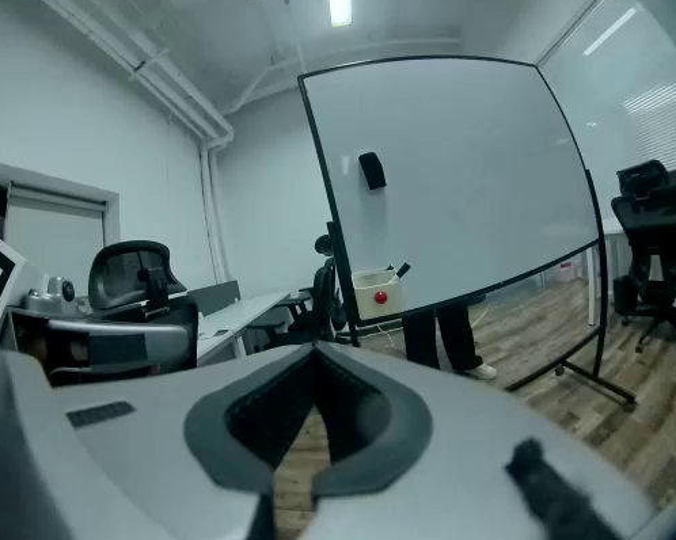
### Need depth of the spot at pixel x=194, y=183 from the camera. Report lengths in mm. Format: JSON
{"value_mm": 1912}

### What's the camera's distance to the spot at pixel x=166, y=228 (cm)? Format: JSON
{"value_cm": 143.3}

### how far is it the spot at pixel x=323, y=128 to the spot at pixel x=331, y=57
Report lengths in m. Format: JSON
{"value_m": 2.621}

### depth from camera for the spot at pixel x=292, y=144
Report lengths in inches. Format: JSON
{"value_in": 89.5}

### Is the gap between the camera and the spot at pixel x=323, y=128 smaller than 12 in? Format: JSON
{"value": false}

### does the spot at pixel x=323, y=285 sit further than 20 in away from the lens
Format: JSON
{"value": true}

